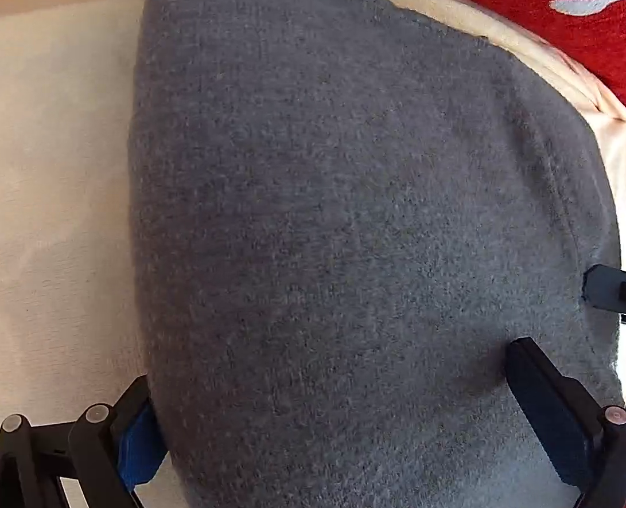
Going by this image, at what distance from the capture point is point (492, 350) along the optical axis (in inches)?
4.23

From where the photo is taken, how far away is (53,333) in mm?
100

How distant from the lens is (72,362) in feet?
0.335

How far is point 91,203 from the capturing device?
10.7 cm

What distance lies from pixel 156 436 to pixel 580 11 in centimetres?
28.6

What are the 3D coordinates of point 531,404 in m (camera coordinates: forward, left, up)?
(0.084, -0.063, -0.046)

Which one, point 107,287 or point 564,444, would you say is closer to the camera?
point 564,444

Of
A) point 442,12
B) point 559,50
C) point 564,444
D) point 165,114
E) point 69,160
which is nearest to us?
point 564,444

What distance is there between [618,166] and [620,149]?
0.98 inches

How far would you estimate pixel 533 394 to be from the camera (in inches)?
3.31

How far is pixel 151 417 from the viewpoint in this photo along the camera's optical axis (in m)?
0.078

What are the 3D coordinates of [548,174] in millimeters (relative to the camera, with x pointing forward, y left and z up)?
(140, -111, 37)

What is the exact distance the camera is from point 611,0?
110mm

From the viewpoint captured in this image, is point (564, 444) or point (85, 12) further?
point (85, 12)

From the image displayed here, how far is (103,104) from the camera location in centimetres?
11.0

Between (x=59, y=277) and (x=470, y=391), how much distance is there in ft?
0.469

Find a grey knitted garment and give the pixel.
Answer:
(354, 201)
